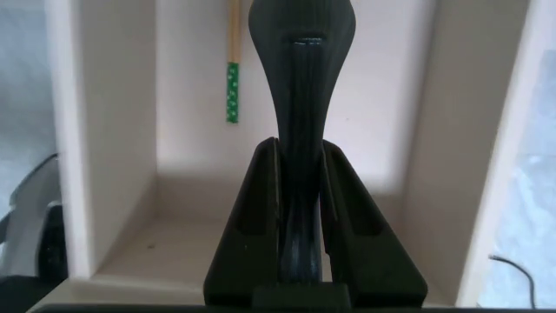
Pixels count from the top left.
camera range gap the spot at pixel (368, 27) over the spot at pixel (178, 295):
9.0 cm
Euclidean distance the chopsticks at (232, 87) to the open drawer at (103, 130):
15.4 cm
camera-to-chopsticks at (232, 87) distance:
35.2 cm
the spot at pixel (175, 176) distance to camera:
38.1 cm
the spot at pixel (400, 147) depth (from camera):
36.6 cm
the open drawer at (103, 130) distance from lens:
25.6 cm
the spot at pixel (188, 29) depth (from camera):
33.9 cm
